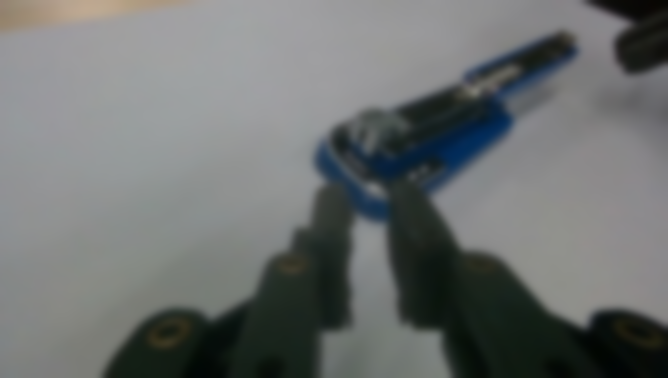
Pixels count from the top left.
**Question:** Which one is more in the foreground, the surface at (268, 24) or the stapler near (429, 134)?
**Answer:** The stapler near (429, 134).

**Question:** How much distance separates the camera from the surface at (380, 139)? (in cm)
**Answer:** Roughly 16 centimeters.

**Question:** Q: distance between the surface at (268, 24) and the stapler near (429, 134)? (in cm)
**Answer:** Roughly 17 centimeters.

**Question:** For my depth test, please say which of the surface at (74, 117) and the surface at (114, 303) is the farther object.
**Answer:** The surface at (74, 117).

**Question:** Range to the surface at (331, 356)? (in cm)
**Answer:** Roughly 13 centimeters.

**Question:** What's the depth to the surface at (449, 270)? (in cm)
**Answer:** Roughly 7 centimeters.

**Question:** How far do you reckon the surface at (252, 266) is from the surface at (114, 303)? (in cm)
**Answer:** Roughly 5 centimeters.

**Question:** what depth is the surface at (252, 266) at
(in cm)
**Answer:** Roughly 14 centimeters.

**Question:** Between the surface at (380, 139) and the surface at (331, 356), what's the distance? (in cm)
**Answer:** Roughly 9 centimeters.

